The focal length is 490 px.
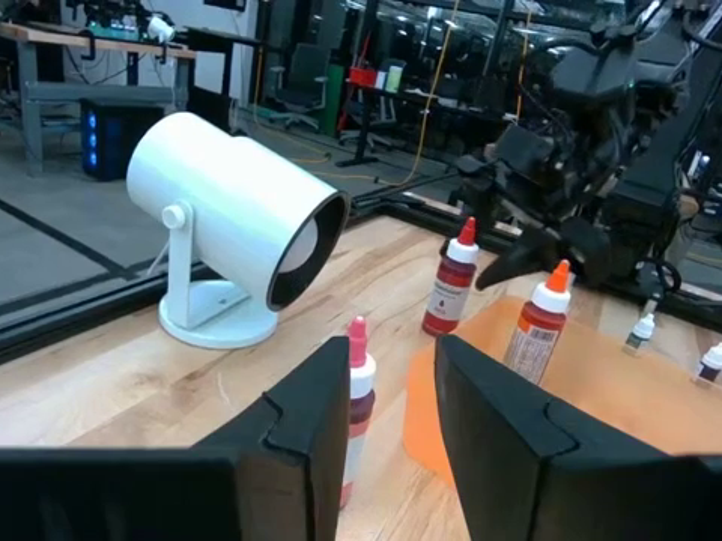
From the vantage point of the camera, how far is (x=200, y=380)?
0.358 meters

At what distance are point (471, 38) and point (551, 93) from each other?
387.9cm

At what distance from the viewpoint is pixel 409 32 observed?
4.043 metres

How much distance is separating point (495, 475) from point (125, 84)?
4.202 m

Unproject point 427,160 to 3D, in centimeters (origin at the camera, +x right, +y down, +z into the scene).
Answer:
(59.3, -98.5, 436.7)

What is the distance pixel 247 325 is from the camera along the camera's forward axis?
41.9cm

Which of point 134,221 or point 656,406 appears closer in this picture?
point 656,406

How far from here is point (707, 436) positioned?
375 millimetres

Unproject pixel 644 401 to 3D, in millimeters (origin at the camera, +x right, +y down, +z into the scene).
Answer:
(230, 107, 396)

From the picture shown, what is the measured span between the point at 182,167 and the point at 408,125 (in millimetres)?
4221

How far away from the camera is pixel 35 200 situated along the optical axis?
2.753 metres

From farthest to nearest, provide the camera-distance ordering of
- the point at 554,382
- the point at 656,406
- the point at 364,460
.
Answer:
the point at 554,382
the point at 656,406
the point at 364,460

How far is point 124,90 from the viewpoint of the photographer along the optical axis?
3460 millimetres

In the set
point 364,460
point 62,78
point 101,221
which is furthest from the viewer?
point 62,78

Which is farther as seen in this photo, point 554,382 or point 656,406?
point 554,382

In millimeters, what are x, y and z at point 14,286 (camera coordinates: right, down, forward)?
(-1401, 64, 1922)

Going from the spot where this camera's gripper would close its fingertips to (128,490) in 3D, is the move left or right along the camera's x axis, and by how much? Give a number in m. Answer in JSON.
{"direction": "left", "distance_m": 0.025}

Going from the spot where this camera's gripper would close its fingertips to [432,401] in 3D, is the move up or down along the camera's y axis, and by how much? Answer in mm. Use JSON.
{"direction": "down", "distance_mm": 62}

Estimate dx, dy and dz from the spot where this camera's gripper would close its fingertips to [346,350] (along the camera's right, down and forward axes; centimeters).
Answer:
(-1.1, -0.4, -1.4)

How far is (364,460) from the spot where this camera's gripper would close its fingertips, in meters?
0.236

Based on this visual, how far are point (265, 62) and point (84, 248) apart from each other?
111.93 inches

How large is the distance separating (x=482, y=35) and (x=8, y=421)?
4176 millimetres

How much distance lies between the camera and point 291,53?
4.422m

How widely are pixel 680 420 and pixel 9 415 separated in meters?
0.477

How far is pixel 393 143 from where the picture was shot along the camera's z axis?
14.695 feet

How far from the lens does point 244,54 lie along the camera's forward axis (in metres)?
4.421

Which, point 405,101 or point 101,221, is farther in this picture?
point 405,101
